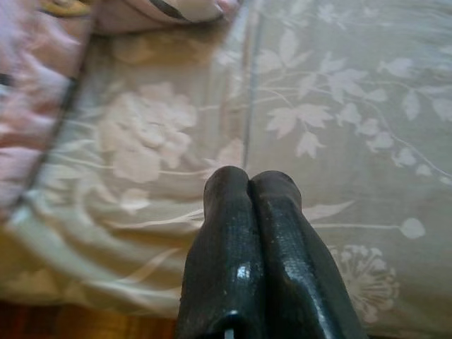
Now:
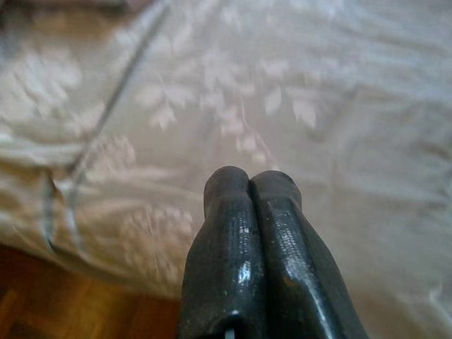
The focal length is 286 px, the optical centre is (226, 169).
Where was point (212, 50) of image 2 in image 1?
[325, 58]
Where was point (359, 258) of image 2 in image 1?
out of view
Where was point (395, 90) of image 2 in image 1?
out of view
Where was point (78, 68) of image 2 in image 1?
[188, 103]
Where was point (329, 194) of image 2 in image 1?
out of view
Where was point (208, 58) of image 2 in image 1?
[325, 68]
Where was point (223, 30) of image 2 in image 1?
[326, 32]
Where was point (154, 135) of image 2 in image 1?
[306, 167]
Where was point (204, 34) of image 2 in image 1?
[309, 40]
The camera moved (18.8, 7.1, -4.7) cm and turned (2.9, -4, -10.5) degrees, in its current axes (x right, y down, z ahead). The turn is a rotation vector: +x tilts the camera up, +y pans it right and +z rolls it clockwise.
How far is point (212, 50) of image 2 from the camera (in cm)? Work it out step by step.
Same point in image 1: (325, 58)
Lens distortion: small
With the camera's turn undone = (325, 58) rotated by (-2.9, 4, 10.5) degrees = (364, 93)
Shift in x = 364 - 212 = 152 px
Pixels from centre = 364 - 226 = 138 px
Depth = (focal length * move right - pixels from centre * move ahead) / shift = (286 * 18.8 - 138 * (-4.7)) / 152 = (5376.8 - (-648.6)) / 152 = 6025.4 / 152 = 39.6 cm
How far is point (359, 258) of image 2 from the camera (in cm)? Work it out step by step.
Same point in image 1: out of view, so can't triangulate
Estimated depth: about 28.9 cm
